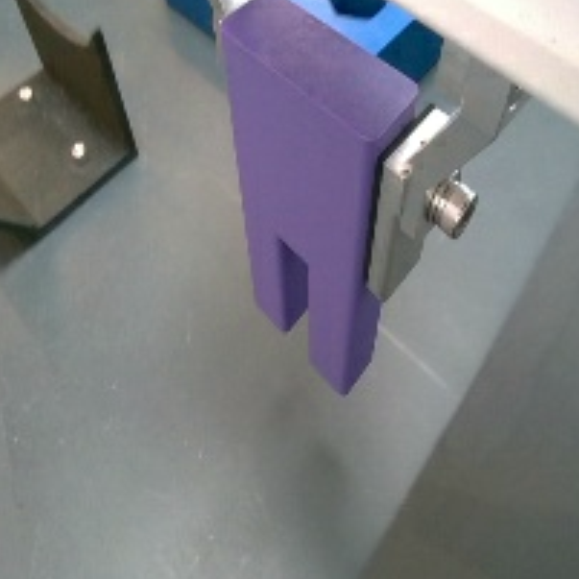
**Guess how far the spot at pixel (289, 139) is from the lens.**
about 12.4 centimeters

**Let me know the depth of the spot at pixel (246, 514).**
about 21.4 centimeters

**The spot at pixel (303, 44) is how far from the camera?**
about 11.8 centimeters

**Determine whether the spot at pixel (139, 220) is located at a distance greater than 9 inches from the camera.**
yes

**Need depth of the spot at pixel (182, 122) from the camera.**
about 34.2 centimeters

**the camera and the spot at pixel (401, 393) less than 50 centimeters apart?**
yes

